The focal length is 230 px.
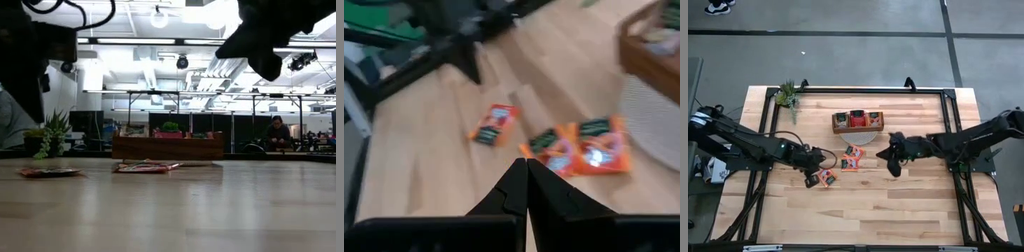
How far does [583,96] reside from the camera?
34.3 cm

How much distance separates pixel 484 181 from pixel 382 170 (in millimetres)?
230

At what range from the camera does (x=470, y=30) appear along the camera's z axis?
0.313m

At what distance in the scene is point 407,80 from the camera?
58.3 cm

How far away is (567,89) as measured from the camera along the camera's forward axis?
0.364 m

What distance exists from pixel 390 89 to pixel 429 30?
0.359 m

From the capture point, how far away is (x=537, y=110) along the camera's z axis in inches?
14.30

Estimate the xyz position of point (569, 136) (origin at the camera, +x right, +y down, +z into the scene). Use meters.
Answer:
(0.076, 0.014, 0.308)

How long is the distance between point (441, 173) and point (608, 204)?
24.6cm

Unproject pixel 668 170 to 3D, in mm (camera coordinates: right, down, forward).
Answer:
(163, 46, 242)

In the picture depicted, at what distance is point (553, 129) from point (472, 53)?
0.514ft

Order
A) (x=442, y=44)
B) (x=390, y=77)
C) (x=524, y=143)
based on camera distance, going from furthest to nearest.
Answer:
(x=390, y=77), (x=524, y=143), (x=442, y=44)

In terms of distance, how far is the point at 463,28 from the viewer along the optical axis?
0.311 metres

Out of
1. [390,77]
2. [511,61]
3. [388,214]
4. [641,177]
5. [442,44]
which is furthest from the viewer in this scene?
[390,77]

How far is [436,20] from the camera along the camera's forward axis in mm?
288

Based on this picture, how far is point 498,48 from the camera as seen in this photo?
51.7 centimetres

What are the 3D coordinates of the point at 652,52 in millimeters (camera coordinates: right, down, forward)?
(171, -90, 284)

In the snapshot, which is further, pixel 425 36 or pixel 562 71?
pixel 562 71

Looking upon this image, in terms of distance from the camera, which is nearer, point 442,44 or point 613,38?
point 442,44

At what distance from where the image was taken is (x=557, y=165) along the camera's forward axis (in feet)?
0.950

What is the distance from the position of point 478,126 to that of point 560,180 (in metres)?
0.324

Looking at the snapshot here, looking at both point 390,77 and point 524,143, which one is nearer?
point 524,143

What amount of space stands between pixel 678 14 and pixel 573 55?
16.5 centimetres
